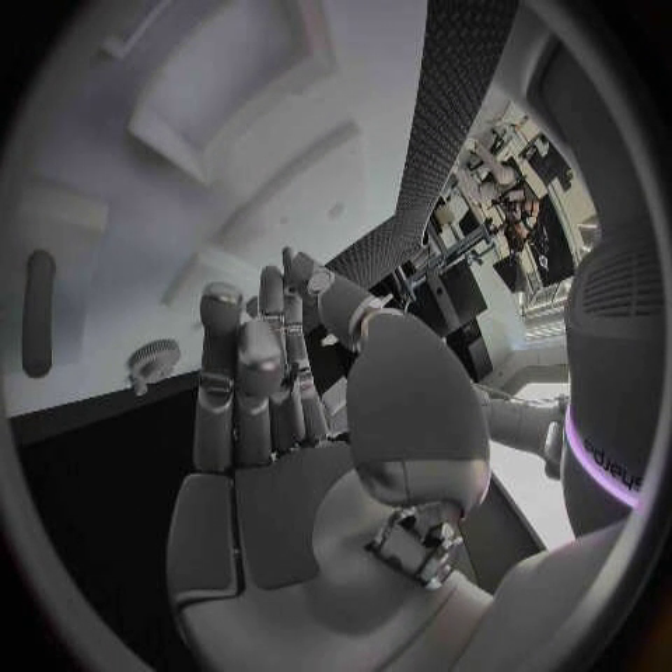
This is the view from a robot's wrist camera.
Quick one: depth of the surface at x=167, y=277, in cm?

10.1 cm.

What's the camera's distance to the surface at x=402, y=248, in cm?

42.9 cm.

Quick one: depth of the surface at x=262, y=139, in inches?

2.8 in.

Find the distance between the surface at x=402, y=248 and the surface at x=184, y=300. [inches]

17.7 in.

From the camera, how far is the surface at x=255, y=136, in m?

0.068 m.

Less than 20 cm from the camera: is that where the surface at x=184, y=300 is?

Yes.

